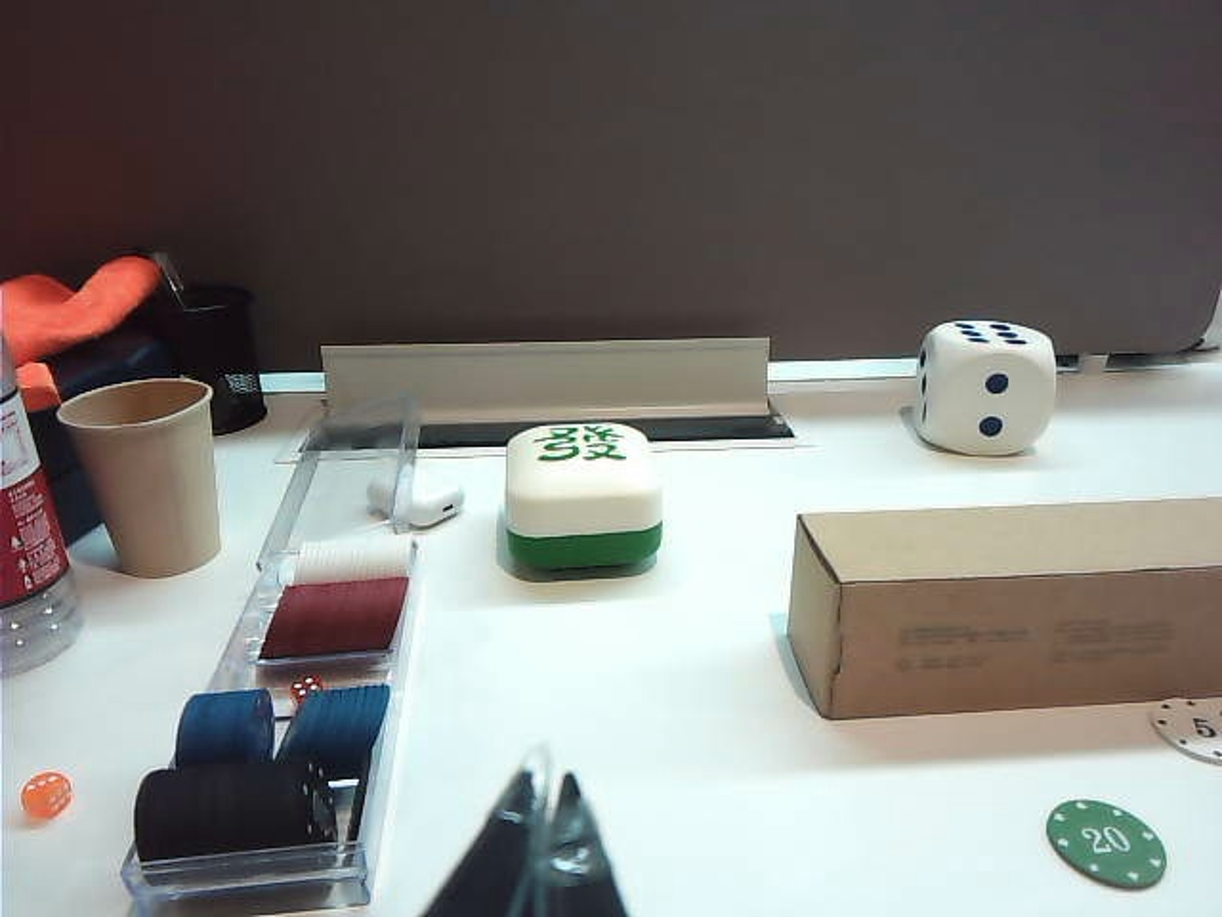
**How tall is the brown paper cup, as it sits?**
91 millimetres.

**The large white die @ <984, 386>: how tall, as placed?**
80 millimetres.

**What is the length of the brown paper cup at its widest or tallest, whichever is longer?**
108 millimetres.

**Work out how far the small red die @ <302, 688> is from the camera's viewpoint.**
367 millimetres.

